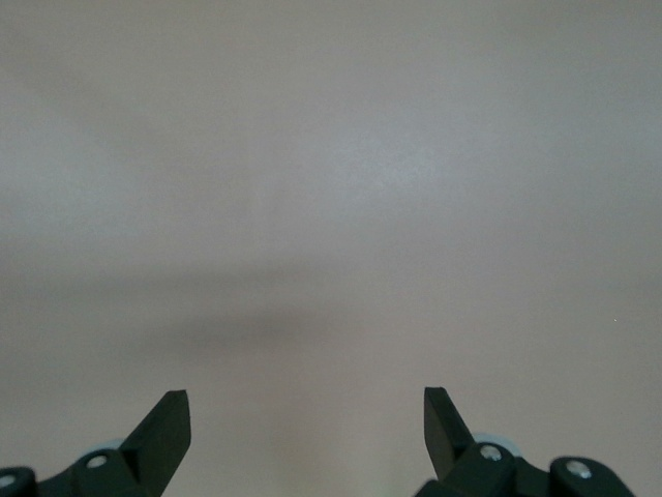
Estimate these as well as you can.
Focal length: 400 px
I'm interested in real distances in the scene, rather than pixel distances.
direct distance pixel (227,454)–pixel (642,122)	846 millimeters
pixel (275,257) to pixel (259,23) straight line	348 millimeters
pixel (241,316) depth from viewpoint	641 millimeters
